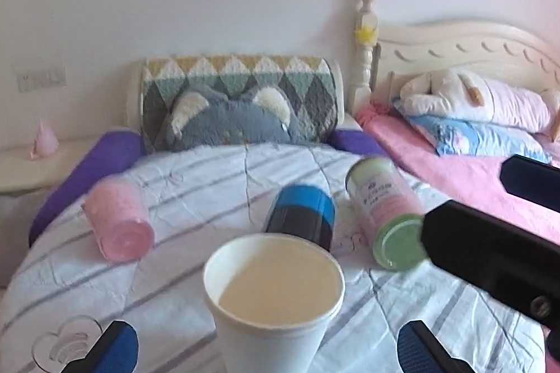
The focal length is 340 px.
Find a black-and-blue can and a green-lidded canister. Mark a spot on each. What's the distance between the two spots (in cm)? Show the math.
Black-and-blue can: at (301, 210), depth ≈ 29.0 cm
Green-lidded canister: at (388, 210), depth ≈ 29.8 cm
Difference in the image plane ≈ 8.1 cm
Depth difference = 29.8 - 29.0 = 0.8 cm
Straight-line distance = √(difference in the image plane² + depth difference²) = √(8.1² + 0.8²) = 8.1 cm
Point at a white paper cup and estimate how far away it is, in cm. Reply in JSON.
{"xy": [274, 290], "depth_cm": 20.5}
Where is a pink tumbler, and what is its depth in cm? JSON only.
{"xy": [116, 210], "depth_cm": 29.6}
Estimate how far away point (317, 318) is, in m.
0.15
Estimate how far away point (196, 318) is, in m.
0.26
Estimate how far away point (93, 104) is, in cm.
120.5
